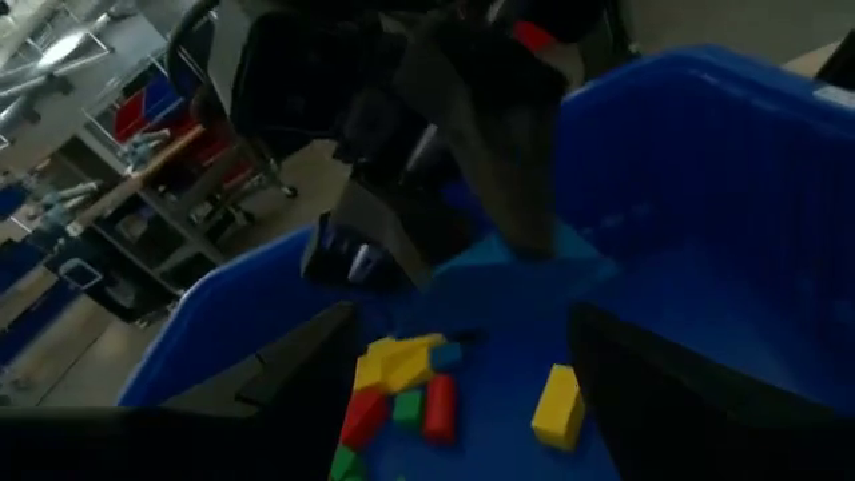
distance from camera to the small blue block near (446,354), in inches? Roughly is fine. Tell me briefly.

The small blue block near (446,354) lies at roughly 19 in from the camera.

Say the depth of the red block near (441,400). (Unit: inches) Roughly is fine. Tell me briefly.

From the viewpoint of this photo, the red block near (441,400) is 17 in away.

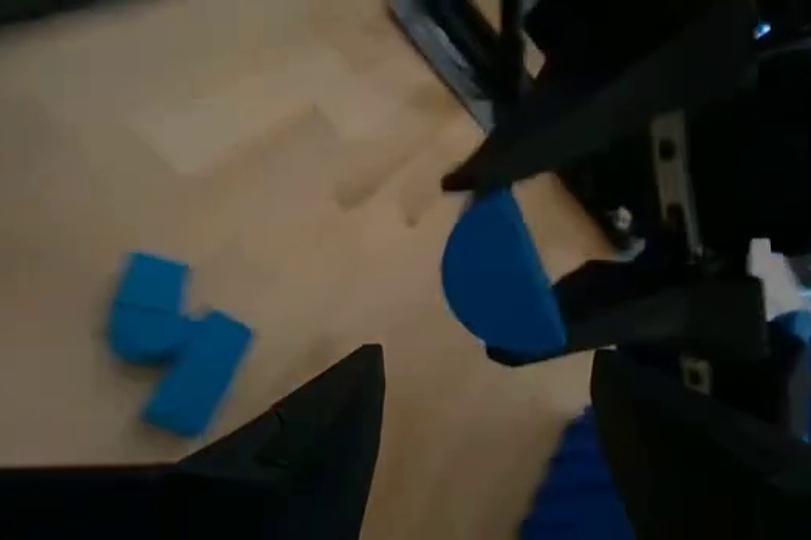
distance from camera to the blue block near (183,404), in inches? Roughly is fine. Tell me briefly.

The blue block near (183,404) lies at roughly 10 in from the camera.

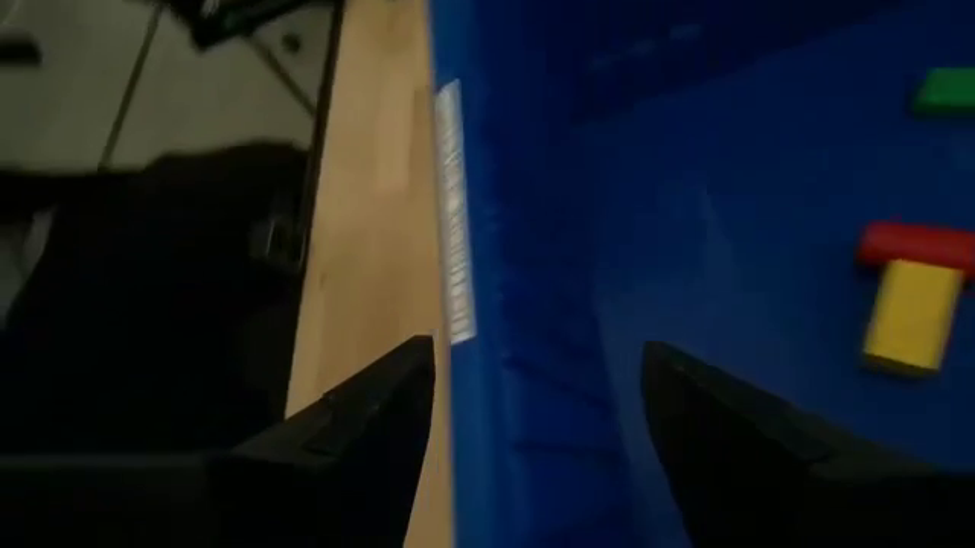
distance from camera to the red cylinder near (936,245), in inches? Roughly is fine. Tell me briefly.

The red cylinder near (936,245) lies at roughly 11 in from the camera.

